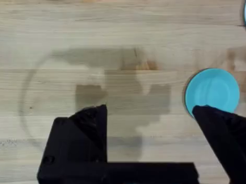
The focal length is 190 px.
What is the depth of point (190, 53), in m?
0.384
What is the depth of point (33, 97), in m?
0.373
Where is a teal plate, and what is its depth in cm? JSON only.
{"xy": [212, 91], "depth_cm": 39.3}
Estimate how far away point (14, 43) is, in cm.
35.8
